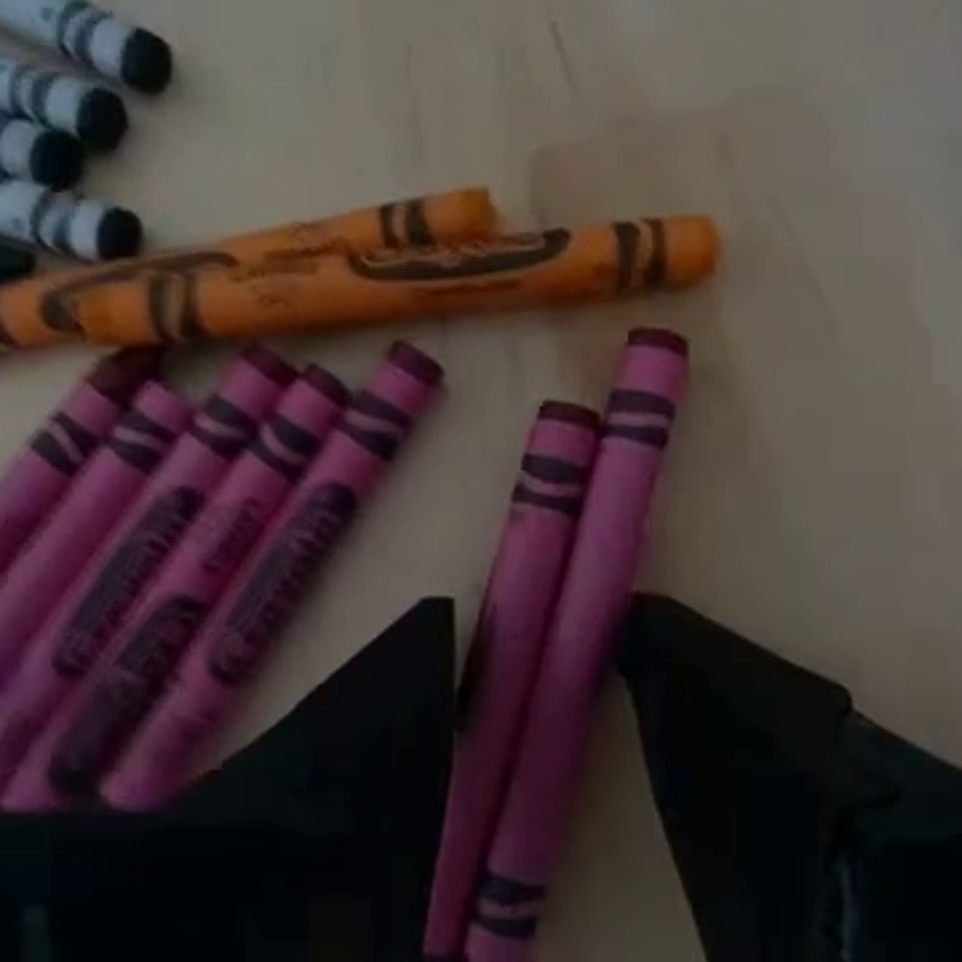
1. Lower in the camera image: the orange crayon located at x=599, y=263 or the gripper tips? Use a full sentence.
The gripper tips are lower in the camera image.
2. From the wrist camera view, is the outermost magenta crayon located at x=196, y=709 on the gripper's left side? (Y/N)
Y
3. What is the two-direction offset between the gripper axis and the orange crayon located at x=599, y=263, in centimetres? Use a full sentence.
To line the gripper up with the orange crayon located at x=599, y=263 in its own frame, it should move 0.5cm right and 4.4cm up.
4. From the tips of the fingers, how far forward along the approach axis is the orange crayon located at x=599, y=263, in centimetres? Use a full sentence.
The orange crayon located at x=599, y=263 lies ahead of the gripper tips, along the gripper axis, by 2.2cm.
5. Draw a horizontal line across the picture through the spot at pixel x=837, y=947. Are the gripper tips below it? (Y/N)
N.
